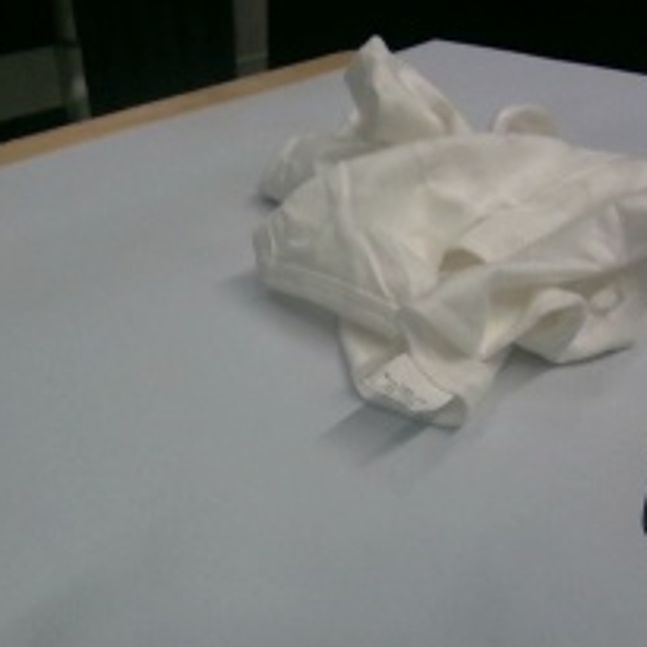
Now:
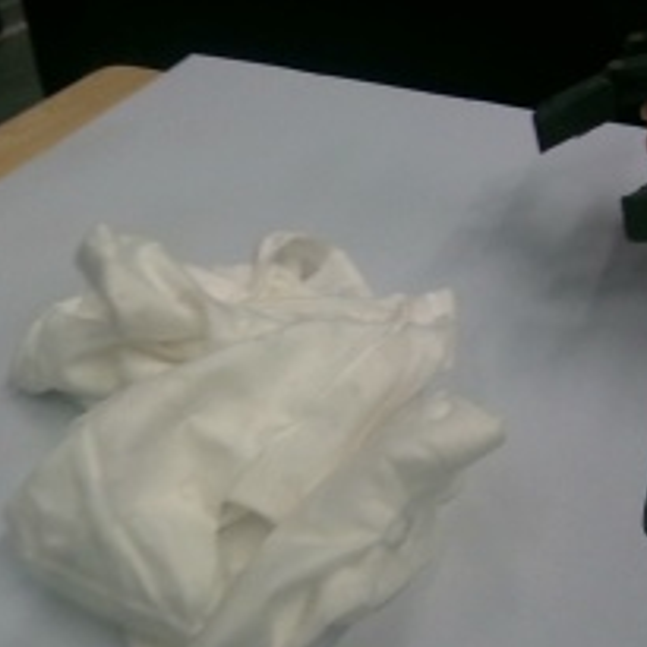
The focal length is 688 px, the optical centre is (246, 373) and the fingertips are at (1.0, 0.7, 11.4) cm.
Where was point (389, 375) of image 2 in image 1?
[617, 182]
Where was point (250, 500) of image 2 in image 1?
[474, 246]
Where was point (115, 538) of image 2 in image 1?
[355, 238]
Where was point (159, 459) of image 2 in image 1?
[398, 204]
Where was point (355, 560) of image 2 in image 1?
[571, 285]
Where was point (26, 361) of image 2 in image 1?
[280, 166]
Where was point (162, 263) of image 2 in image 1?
[420, 82]
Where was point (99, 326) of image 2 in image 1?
[350, 137]
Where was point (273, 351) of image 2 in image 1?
[512, 146]
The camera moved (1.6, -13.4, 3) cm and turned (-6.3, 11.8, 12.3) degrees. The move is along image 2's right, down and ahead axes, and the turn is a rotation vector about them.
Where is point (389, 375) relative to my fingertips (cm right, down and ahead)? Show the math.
In image 1: (617, 182)
Lens distortion: small
Without the rotation = (617, 182) rotated by (6.3, -11.8, -12.3) degrees = (409, 58)
Disparity in y = 58 - 375 = -317 px
Pixels from centre = 58 - 373 = -315 px
Depth = (focal length · move down - pixels from centre · move ahead) / disparity = (688 · (-13.4) - (-315) · 3) / (-317) = (-9219.2 - (-945)) / (-317) = -8274.2 / (-317) = 26.1 cm
Right of the camera = (x - centre x) · depth / focal length = (389 - 246) · 26.1 / 688 = 5.4 cm
Down from the camera = (y - centre y) · depth / focal length = (375 - 373) · 26.1 / 688 = 0.1 cm
From the fingertips = (right, down, depth) - fingertips = (5.4, 0.1, 26.1) - (1.0, 0.7, 11.4) = (4.4, -0.6, 14.7) cm
Is that point where the fingertips would close? no
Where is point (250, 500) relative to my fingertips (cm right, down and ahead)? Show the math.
In image 1: (474, 246)
Lens distortion: small
Without the rotation = (474, 246) rotated by (6.3, -11.8, -12.3) degrees = (291, 142)
Disparity in y = 142 - 500 = -358 px
Pixels from centre = 142 - 373 = -231 px
Depth = (focal length · move down - pixels from centre · move ahead) / disparity = (688 · (-13.4) - (-231) · 3) / (-358) = (-9219.2 - (-693)) / (-358) = -8526.2 / (-358) = 23.8 cm
Right of the camera = (x - centre x) · depth / focal length = (250 - 246) · 23.8 / 688 = 0.1 cm
Down from the camera = (y - centre y) · depth / focal length = (500 - 373) · 23.8 / 688 = 4.4 cm
From the fingertips = (right, down, depth) - fingertips = (0.1, 4.4, 23.8) - (1.0, 0.7, 11.4) = (-0.9, 3.7, 12.4) cm
Is that point where the fingertips would close? no
